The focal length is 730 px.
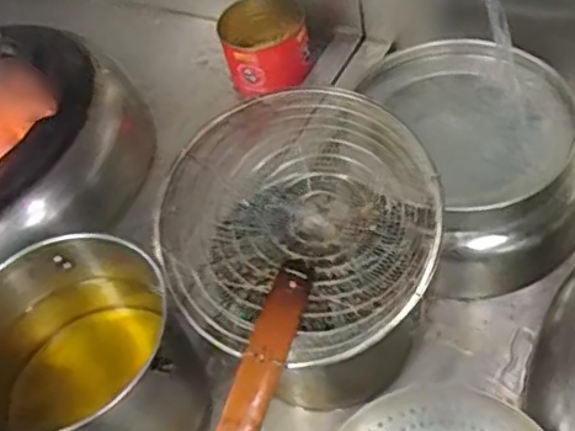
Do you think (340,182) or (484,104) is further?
(484,104)

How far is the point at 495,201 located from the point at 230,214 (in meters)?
0.32

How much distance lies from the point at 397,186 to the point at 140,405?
0.36 meters

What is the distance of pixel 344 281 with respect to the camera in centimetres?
79.3

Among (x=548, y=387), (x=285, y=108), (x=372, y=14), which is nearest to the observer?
(x=548, y=387)

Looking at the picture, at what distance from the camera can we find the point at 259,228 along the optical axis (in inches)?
33.77

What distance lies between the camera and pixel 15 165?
1.08 m

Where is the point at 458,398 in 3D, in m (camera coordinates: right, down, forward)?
(0.187, 0.199, 0.791)

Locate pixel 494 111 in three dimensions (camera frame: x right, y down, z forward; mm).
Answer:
(281, -141, 961)

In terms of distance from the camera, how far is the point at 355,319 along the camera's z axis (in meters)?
0.76

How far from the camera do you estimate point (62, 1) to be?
1.60 meters

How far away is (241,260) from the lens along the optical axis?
32.56 inches

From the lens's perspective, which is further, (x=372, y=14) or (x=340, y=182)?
(x=372, y=14)

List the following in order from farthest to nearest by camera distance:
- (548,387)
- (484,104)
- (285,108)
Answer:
(484,104)
(285,108)
(548,387)

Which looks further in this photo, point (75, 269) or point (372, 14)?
point (372, 14)

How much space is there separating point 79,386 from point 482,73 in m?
0.66

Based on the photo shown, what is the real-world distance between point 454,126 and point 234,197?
0.32 meters

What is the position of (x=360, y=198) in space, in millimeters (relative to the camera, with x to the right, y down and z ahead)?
(84, -19, 831)

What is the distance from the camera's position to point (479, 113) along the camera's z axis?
969 millimetres

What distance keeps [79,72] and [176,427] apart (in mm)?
589

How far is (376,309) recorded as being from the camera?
75.4 cm

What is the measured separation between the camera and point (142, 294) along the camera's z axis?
0.90m

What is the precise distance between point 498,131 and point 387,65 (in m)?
0.20
